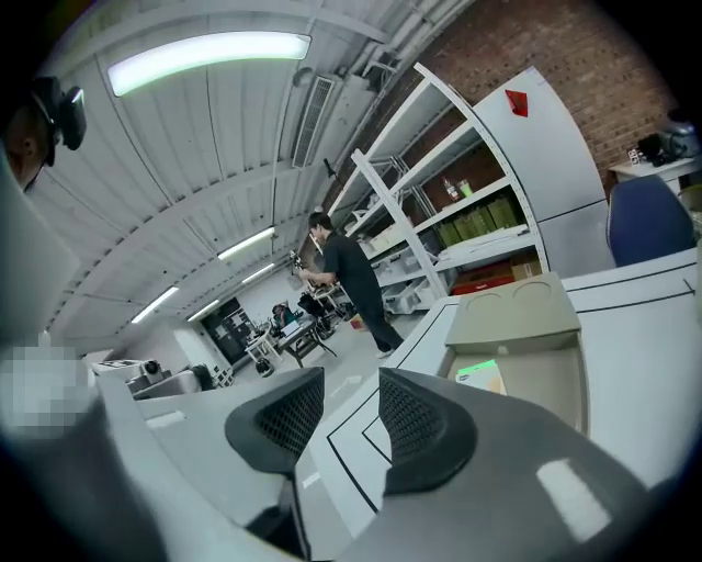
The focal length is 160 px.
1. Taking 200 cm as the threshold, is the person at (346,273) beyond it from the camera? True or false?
false
